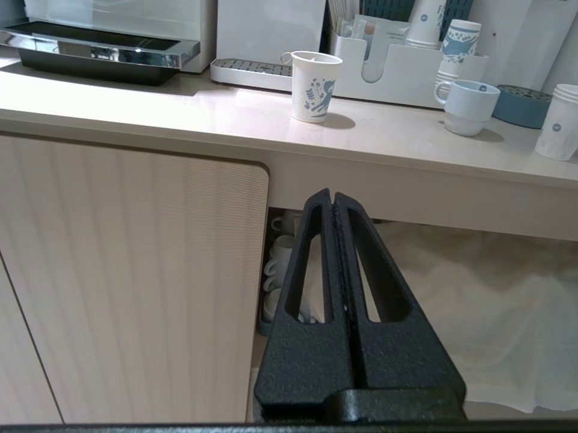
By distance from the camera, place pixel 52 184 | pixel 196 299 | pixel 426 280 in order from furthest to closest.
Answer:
pixel 426 280, pixel 196 299, pixel 52 184

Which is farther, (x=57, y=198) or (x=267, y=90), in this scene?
(x=267, y=90)

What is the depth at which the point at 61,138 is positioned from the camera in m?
0.522

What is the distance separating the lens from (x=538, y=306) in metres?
0.799

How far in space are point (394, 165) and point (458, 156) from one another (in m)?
0.101

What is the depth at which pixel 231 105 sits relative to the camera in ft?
2.020

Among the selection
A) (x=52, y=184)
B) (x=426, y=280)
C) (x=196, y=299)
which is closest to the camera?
(x=52, y=184)

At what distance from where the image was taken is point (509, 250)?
33.48 inches

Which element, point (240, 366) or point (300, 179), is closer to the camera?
point (300, 179)

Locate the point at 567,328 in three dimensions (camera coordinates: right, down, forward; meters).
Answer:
(0.599, 0.241, 0.823)

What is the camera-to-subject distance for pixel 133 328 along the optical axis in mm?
707

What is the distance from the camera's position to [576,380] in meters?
0.828

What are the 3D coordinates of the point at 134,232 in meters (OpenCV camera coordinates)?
(-0.230, 0.023, 0.591)

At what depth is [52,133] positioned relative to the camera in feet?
1.702

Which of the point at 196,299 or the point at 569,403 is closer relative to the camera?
the point at 196,299

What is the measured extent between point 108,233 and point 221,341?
0.931 ft

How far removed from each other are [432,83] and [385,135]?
0.215 m

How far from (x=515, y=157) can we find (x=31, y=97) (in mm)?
698

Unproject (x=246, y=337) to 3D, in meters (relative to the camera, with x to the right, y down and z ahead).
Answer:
(-0.077, 0.219, 0.715)

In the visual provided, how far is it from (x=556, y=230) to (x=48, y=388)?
992mm

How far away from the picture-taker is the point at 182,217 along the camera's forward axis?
575 millimetres

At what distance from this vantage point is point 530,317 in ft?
2.630

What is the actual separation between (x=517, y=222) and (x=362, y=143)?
0.885ft
